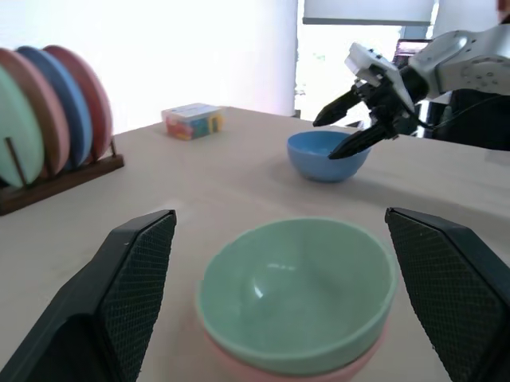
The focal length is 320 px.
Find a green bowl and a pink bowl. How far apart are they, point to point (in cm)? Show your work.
Green bowl: pixel (295, 298), depth ≈ 26.9 cm
Pink bowl: pixel (225, 360), depth ≈ 18.6 cm
Offset across the image ≈ 5.2 cm
Depth offset = 26.9 - 18.6 = 8.3 cm
Straight-line distance = sqrt(offset across the image^2 + depth offset^2) = sqrt(5.2^2 + 8.3^2) = 9.8 cm
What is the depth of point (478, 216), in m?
0.388
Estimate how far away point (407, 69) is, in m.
0.406
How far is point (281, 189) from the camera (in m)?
0.475
